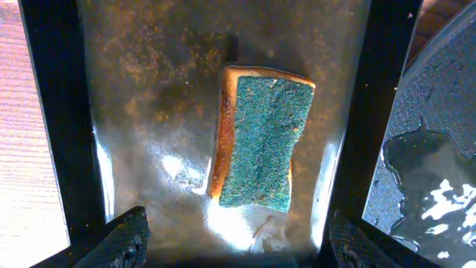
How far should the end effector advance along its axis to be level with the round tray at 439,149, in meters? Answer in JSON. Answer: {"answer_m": 0.102}
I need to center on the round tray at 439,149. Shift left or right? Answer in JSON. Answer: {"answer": "right"}
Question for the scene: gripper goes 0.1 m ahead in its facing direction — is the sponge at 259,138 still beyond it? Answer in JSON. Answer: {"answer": false}
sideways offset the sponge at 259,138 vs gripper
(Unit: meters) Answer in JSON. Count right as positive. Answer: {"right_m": 0.013}
